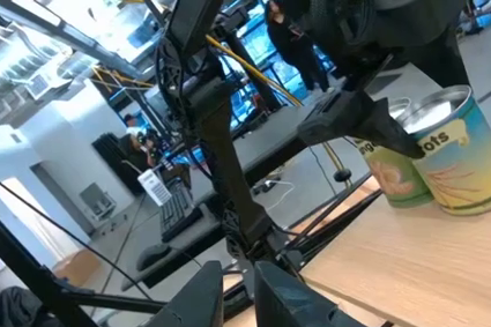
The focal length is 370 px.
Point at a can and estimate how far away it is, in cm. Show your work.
Pixel: (467, 171)
Edge pixels: (426, 97), (488, 209)
Size in the image = sqrt((488 - 426)**2 + (209 - 97)**2) = 128 px
True size ~ 11.7 cm
Depth = focal length * true size / size in the image = 370 * 11.7 / 128 = 33.8 cm
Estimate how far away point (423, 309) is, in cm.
28.8
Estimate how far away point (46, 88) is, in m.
4.665
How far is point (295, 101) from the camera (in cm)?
128.0
